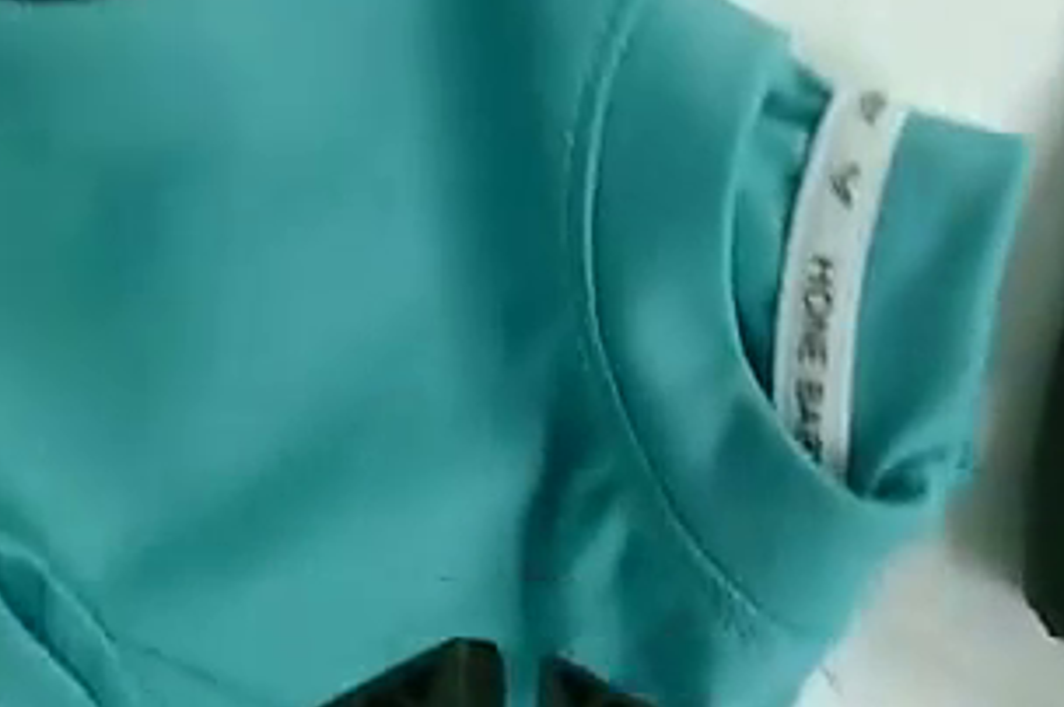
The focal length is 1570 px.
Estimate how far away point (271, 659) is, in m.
0.21
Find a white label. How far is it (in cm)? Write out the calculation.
Pixel: (838, 208)
Opposite edges: (801, 447), (859, 91)
Span in the image = √((859 - 801)² + (447 - 91)²) = 361 px
Actual span ≈ 5.5 cm
Distance from the camera = focal length · actual span / span in the image = 1570 · 5.5 / 361 = 23.9 cm
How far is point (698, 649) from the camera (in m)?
0.23
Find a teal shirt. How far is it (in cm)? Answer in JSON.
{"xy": [113, 243], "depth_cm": 21.3}
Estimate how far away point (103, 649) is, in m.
0.21
